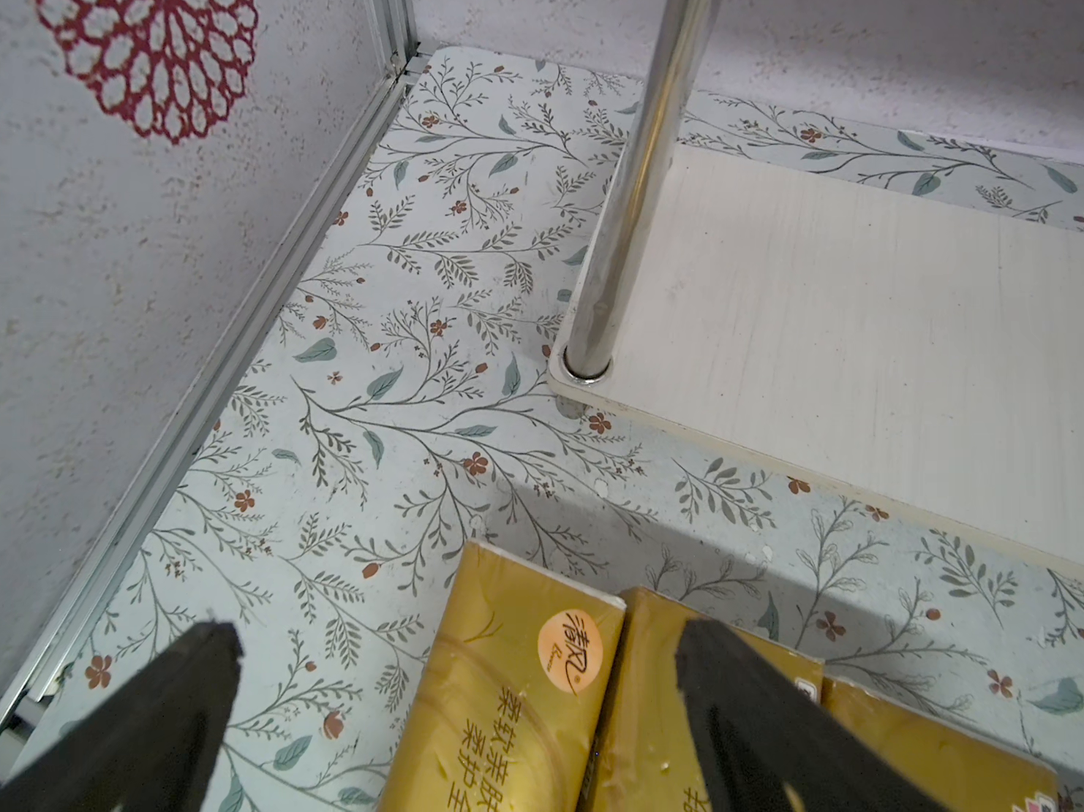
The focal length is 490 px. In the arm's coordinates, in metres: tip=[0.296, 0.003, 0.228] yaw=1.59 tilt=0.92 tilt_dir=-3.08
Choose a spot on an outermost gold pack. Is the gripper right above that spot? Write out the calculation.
Outermost gold pack: pixel (501, 722)
Where the gripper would land: (492, 634)
Gap right in the image ≈ 0.002 m
Gap up in the image ≈ -0.031 m
Image right, in the arm's axes = (cos(yaw), sin(yaw)) = (cos(1.59), sin(1.59)) = (-0.019, 1.000)
Image up, in the arm's axes = (-sin(yaw), cos(yaw)) = (-1.000, -0.019)
Move = gap right × image right + gap up × image up = 0.002 × (-0.019, 1.000) + (-0.031) × (-1.000, -0.019) = (0.031, 0.003) m
New position = tip + move = (0.296, 0.003) + (0.031, 0.003) = (0.327, 0.006) m
Length of the move = √(0.031² + 0.003²) = 0.031 m
Lined up (within 0.02 m)? 0.031 ≥ 0.02, so no
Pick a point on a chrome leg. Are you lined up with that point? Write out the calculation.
Chrome leg: pixel (599, 302)
Where the gripper would land: (492, 634)
Gap right in the image ≈ 0.053 m
Gap up in the image ≈ 0.127 m
Image right, in the arm's axes = (cos(yaw), sin(yaw)) = (cos(1.59), sin(1.59)) = (-0.019, 1.000)
Image up, in the arm's axes = (-sin(yaw), cos(yaw)) = (-1.000, -0.019)
Move = gap right × image right + gap up × image up = 0.053 × (-0.019, 1.000) + 0.127 × (-1.000, -0.019) = (-0.128, 0.051) m
New position = tip + move = (0.296, 0.003) + (-0.128, 0.051) = (0.168, 0.054) m
Length of the move = √((-0.128)² + 0.051²) = 0.138 m
Lined up (within 0.02 m)? 0.138 ≥ 0.02, so no
